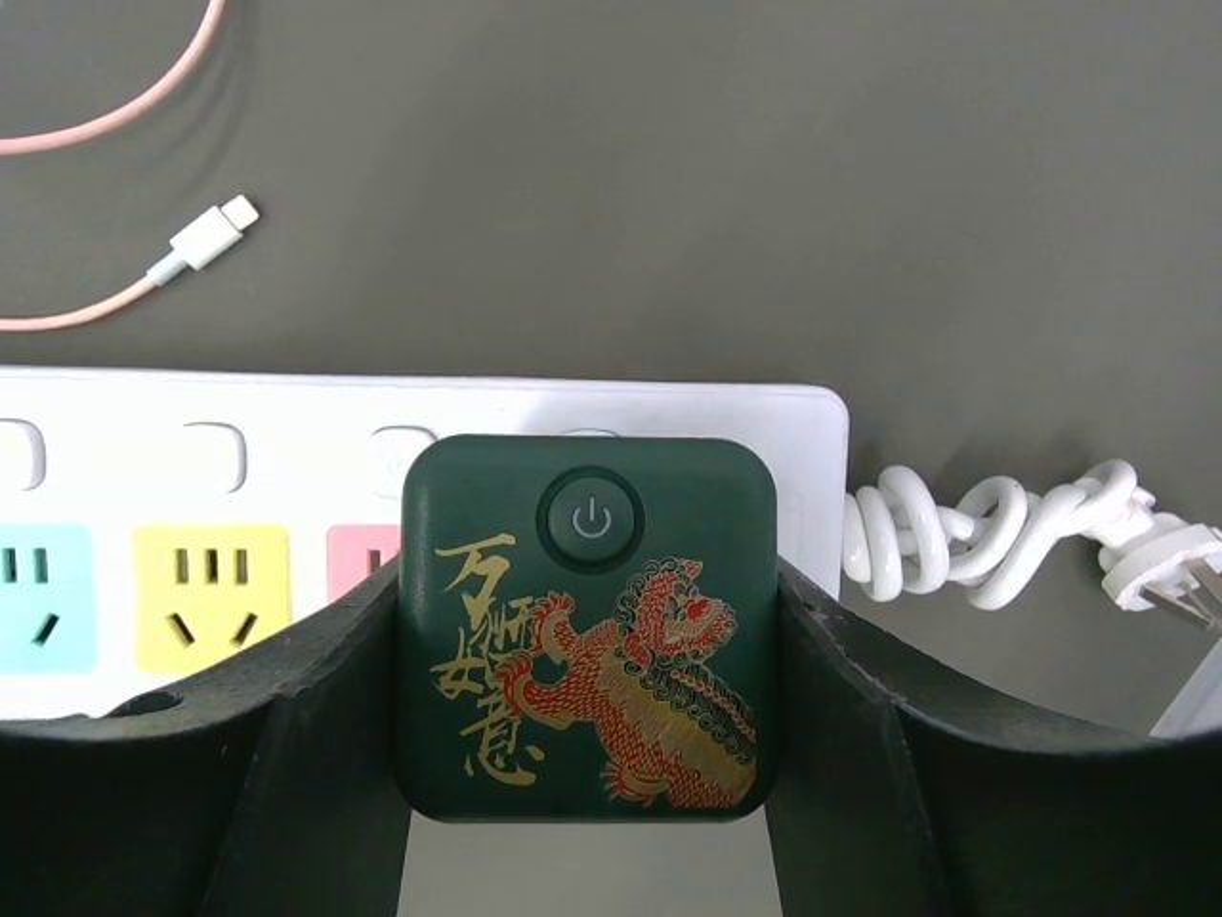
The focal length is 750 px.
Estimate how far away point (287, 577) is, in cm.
16.7
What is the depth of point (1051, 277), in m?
0.20
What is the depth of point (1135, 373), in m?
0.21
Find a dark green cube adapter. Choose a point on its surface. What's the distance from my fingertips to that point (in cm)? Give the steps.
Where the fingertips would meet: pixel (592, 566), depth ≈ 14.9 cm
Dark green cube adapter: pixel (587, 650), depth ≈ 10.5 cm
Forward = object depth − fingertip depth = 10.5 − 14.9 = -4.4 cm
Right of the fingertips ≈ 0.0 cm
Down from the fingertips ≈ 0.6 cm
Total distance = √(forward² + right² + down²) = √((-4.4)² + 0.0² + 0.6²) = 4.4 cm
